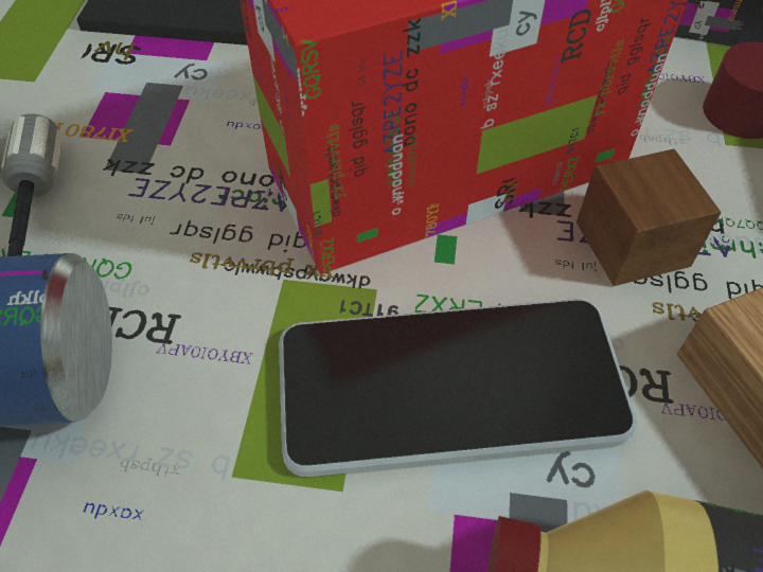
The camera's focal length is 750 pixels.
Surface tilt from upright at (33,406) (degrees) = 10
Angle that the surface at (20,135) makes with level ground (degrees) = 8
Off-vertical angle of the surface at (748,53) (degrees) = 90
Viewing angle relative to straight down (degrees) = 36
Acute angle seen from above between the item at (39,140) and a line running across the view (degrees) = 82
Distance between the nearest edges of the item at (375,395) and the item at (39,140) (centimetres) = 12.7
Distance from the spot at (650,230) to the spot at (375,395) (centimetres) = 13.6
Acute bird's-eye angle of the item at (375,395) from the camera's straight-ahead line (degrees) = 84
